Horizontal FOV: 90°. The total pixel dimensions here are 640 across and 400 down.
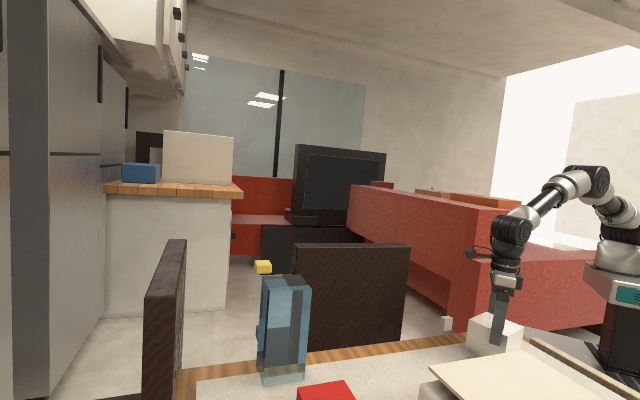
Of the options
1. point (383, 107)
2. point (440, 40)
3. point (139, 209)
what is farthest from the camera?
point (383, 107)

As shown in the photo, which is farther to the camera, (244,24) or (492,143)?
(492,143)

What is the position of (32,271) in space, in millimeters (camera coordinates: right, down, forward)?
(-1228, 306, 1363)

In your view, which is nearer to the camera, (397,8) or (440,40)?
(397,8)

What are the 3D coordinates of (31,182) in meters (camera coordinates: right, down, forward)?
(-1.196, -0.073, 1.322)

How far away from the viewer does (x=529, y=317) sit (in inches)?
85.26

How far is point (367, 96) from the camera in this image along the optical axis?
5.204m

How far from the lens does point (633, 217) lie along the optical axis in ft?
3.389

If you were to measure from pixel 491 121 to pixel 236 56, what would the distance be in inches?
189.56

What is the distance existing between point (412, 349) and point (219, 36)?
15.251 feet

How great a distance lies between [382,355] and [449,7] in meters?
4.195

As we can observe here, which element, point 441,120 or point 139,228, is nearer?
point 139,228

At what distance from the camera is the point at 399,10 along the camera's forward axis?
154.53 inches

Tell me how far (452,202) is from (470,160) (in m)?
4.319

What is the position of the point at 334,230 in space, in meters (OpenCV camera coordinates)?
(0.163, 0.344, 3.596)

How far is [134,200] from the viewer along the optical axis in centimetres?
221.3

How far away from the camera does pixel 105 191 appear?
208.7 cm

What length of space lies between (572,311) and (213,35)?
16.061ft

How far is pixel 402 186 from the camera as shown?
565.6 cm

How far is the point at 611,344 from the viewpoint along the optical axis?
112.0cm

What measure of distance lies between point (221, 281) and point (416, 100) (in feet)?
14.951

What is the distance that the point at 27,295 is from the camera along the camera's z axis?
1368 mm

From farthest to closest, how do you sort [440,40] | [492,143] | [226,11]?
[492,143], [440,40], [226,11]
